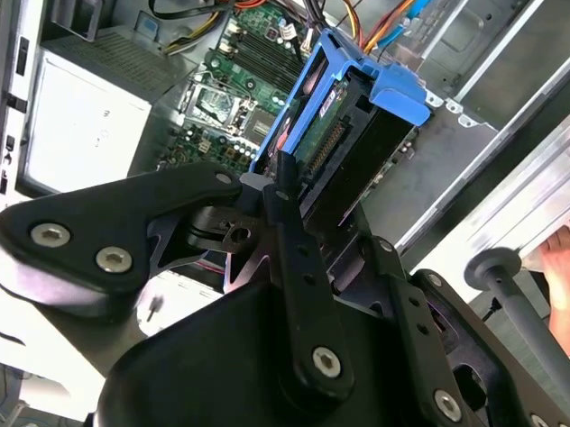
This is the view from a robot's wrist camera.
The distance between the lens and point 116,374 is 5.5 centimetres.
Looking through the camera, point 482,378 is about 9.3 centimetres away.
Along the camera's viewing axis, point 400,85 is 11.6 centimetres out.
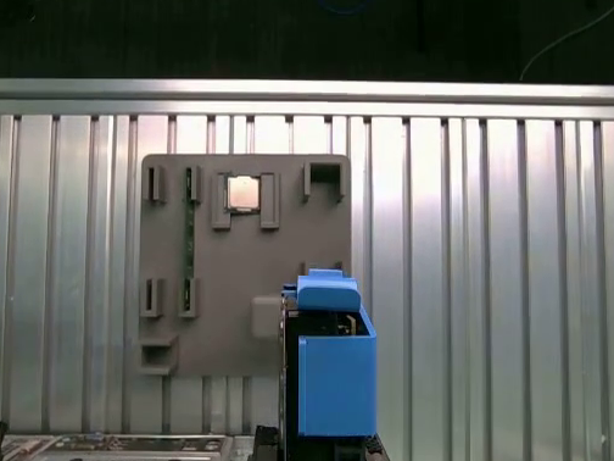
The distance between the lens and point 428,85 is 50.1 centimetres.
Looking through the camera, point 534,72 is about 136.4 centimetres away.
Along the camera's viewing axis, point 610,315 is 49.2 centimetres out.
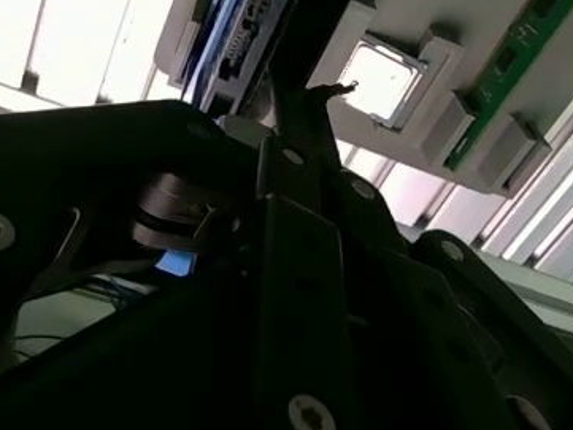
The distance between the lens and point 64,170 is 9.1 centimetres.
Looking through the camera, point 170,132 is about 11.2 centimetres away.
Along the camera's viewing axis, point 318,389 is 7.2 centimetres out.
